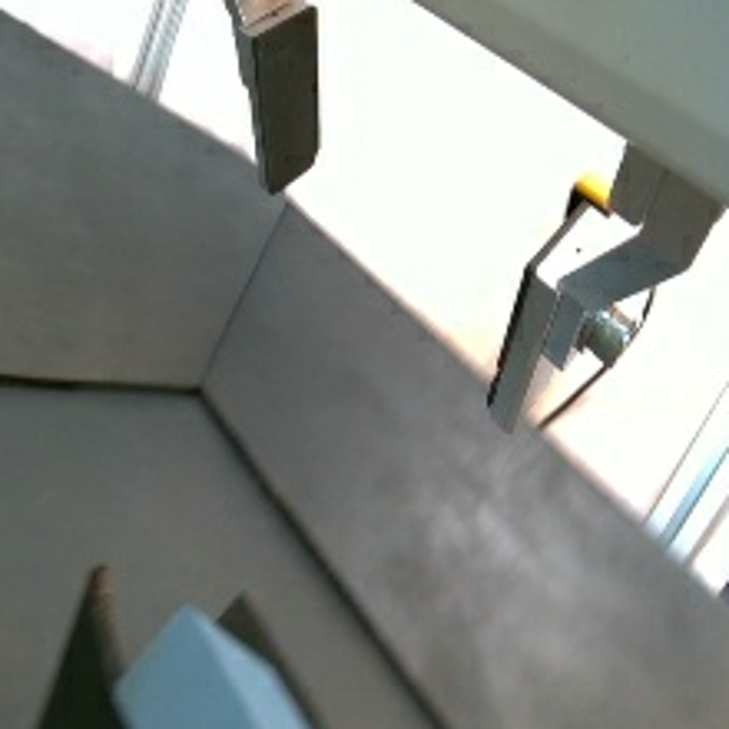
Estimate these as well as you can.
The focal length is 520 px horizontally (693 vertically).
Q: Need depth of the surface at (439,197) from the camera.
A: 645 millimeters.
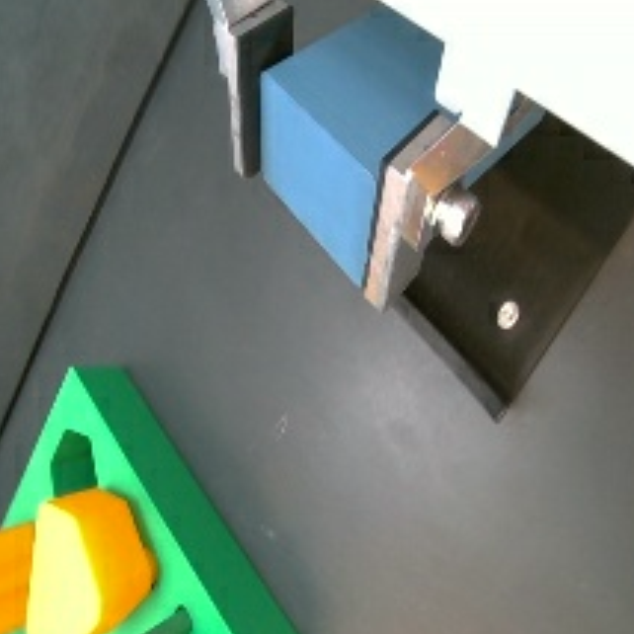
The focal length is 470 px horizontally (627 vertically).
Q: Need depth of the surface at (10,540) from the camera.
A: 330 millimeters.
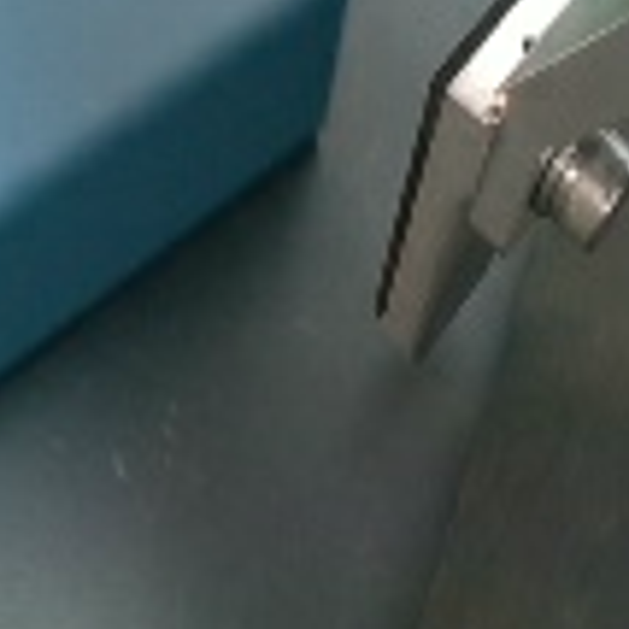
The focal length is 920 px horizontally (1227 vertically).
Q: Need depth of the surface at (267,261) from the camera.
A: 147 millimeters.
